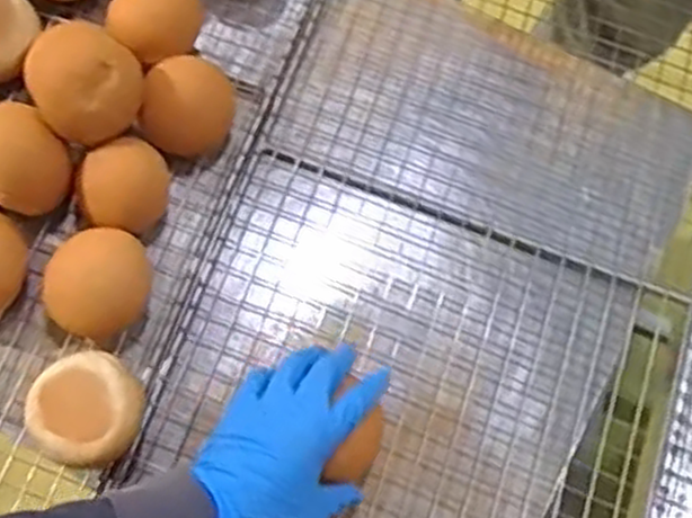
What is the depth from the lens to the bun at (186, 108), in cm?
71.3
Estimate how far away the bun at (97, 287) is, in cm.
66.8
